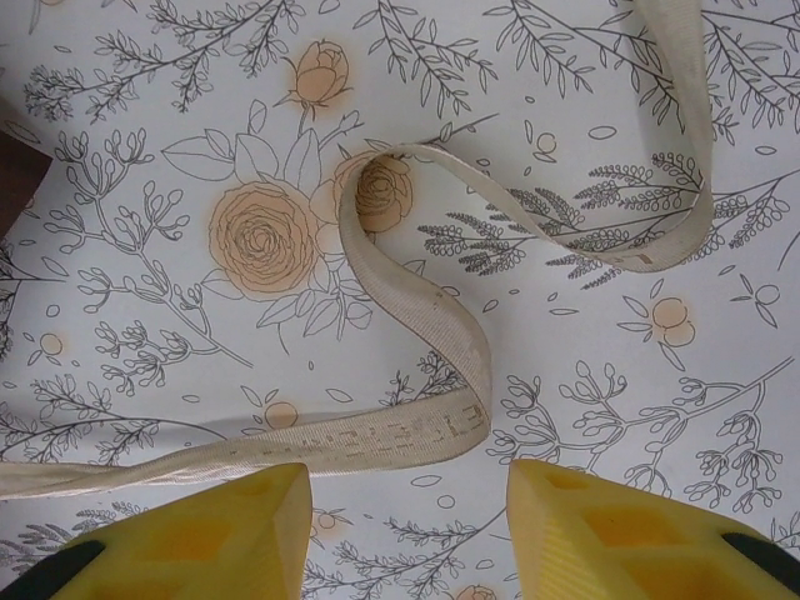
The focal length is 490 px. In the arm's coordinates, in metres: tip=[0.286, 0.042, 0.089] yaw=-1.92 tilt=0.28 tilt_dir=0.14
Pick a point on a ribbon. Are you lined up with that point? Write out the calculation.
Ribbon: pixel (425, 314)
Going straight down, the gripper lands at: (436, 359)
Offset right in the image ≈ -0.001 m
Offset up in the image ≈ 0.019 m
Image right, in the arm's axes = (cos(yaw), sin(yaw)) = (cos(-1.92), sin(-1.92)) = (-0.342, -0.940)
Image up, in the arm's axes = (-sin(yaw), cos(yaw)) = (0.940, -0.342)
Move = offset right × image right + offset up × image up = -0.001 × (-0.342, -0.940) + 0.019 × (0.940, -0.342) = (0.018, -0.006) m
Goal = tip + move = (0.286, 0.042) + (0.018, -0.006) = (0.304, 0.036) m
Distance to move = √(0.018² + (-0.006)²) = 0.019 m
Lined up (within 0.02 m)? 0.019 < 0.02, so yes
